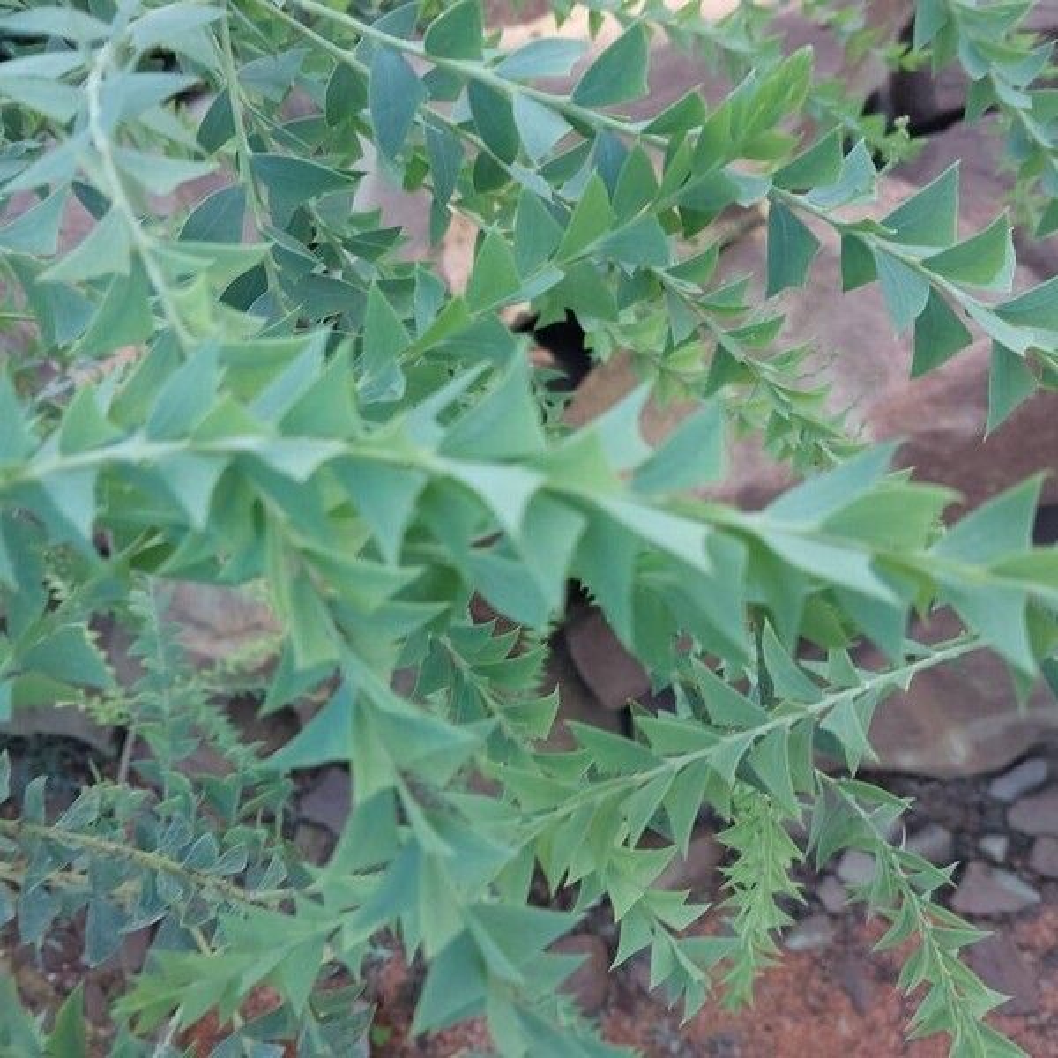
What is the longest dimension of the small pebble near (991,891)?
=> 1.5 inches
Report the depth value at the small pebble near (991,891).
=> 33.9 inches
